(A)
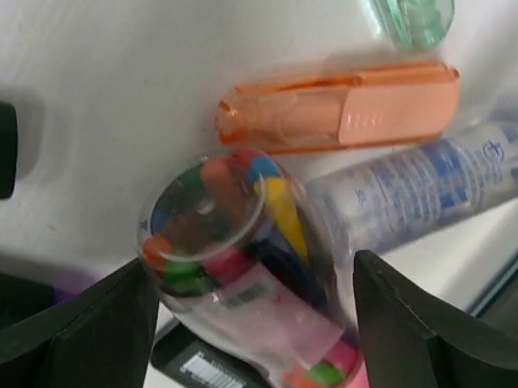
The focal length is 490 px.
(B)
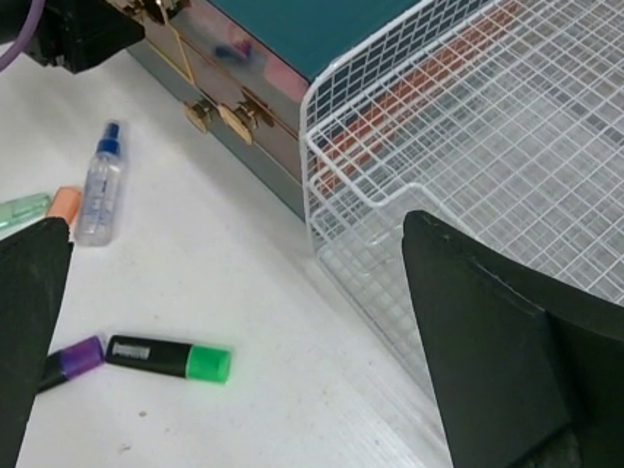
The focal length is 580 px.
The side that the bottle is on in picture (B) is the left.
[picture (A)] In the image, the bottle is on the right.
